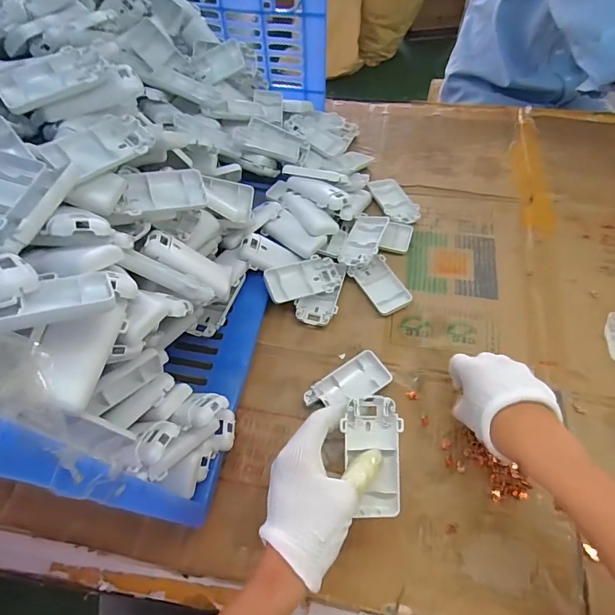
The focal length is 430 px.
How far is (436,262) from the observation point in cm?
56.4

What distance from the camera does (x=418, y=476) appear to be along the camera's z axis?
431mm

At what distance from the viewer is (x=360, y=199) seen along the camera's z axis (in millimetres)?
596

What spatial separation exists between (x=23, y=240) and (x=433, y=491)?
415mm

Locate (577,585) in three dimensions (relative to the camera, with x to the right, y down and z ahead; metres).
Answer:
(0.235, 0.242, 0.374)

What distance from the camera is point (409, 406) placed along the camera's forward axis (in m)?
0.467

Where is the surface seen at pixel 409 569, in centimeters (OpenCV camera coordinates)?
(9.3, 23.7, 39.0)

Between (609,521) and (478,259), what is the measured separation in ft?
1.091

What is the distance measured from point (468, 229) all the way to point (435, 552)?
0.398 meters

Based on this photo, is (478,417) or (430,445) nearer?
(478,417)

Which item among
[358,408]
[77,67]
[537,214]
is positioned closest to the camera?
[358,408]

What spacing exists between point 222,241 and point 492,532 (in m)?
0.424

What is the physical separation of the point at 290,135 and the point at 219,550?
0.533 m

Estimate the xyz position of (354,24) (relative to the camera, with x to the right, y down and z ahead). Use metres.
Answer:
(0.186, -1.113, 1.689)

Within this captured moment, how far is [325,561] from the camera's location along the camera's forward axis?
308 millimetres

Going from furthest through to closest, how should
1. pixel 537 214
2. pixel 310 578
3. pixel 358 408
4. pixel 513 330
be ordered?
pixel 537 214
pixel 513 330
pixel 358 408
pixel 310 578

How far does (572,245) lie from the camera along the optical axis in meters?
0.568

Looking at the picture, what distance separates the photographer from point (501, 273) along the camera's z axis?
55.0cm

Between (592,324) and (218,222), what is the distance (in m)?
0.456

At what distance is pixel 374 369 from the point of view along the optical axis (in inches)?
18.98

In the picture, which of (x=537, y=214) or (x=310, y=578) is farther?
(x=537, y=214)

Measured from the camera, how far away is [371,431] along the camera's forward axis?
1.213 ft

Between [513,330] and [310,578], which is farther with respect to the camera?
[513,330]
